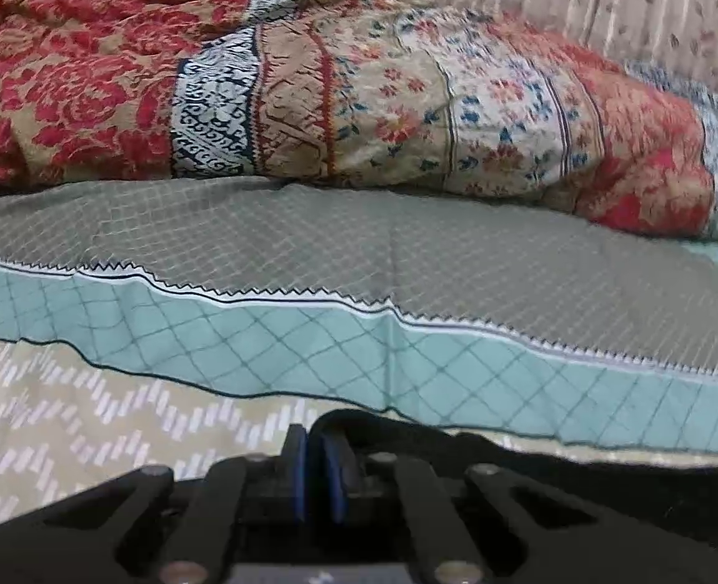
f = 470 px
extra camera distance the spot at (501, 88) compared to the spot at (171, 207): 6.8 cm.
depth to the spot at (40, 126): 36.9 cm.
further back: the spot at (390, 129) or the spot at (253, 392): The spot at (390, 129).
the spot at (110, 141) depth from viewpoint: 38.7 cm.
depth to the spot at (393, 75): 42.7 cm.
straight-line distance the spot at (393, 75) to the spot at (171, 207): 24.7 cm.
